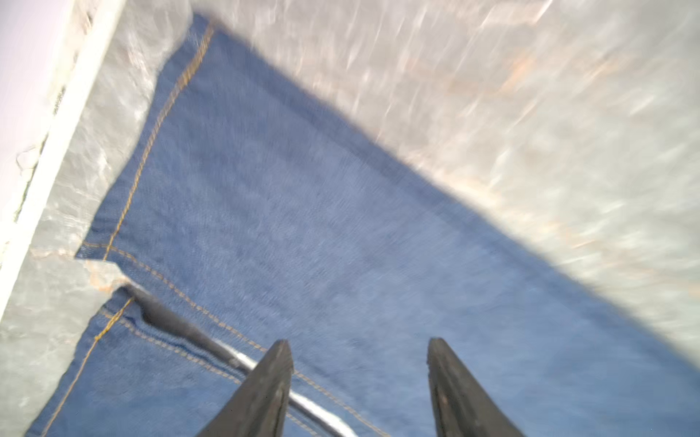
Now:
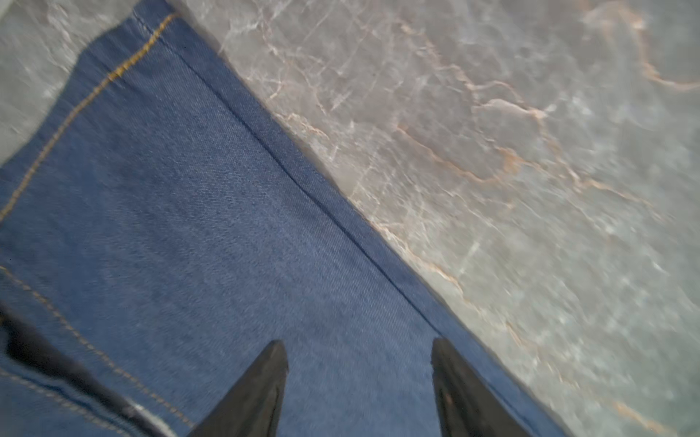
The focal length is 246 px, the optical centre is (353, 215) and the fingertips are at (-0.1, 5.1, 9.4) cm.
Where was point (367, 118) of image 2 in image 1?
[378, 67]
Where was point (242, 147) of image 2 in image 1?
[281, 118]
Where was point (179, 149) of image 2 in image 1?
[236, 132]
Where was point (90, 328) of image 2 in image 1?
[196, 291]
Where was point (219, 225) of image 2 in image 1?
[277, 188]
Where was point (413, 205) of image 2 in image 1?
[433, 134]
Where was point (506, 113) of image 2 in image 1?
[500, 28]
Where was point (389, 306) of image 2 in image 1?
[431, 229]
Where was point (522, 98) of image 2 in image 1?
[513, 8]
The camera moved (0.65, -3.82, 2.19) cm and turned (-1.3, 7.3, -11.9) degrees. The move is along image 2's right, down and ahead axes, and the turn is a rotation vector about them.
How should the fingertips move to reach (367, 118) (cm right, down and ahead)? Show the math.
Match in image 1: (378, 67)
Lens distortion: small, but non-square pixels can throw off triangulation
Depth by eye ~ 13.0 cm
Right of the camera ~ 0.7 cm
Down from the camera ~ -4.8 cm
From the fingertips = (right, down, depth) - fingertips = (0.7, -4.8, 13.0) - (-0.1, 5.1, 9.4) = (0.8, -9.9, 3.6) cm
Between the fingers? no
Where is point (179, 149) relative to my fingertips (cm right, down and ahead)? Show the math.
Match in image 1: (236, 132)
Lens distortion: small
Without the rotation = (236, 132) rotated by (1.3, -7.3, 11.9) degrees = (216, 92)
Parallax in y = 92 - 149 = -57 px
Pixels from centre = 92 - 215 = -123 px
Depth = (focal length * move down - pixels from centre * move ahead) / parallax = (246 * (-3.82) - (-123) * 2.19) / (-57) = (-939.72 - (-269.37)) / (-57) = -670.35 / (-57) = 11.8 cm
Right of the camera ~ -8.4 cm
Down from the camera ~ -3.0 cm
From the fingertips = (right, down, depth) - fingertips = (-8.4, -3.0, 11.8) - (-0.1, 5.1, 9.4) = (-8.3, -8.1, 2.4) cm
Between the fingers? no
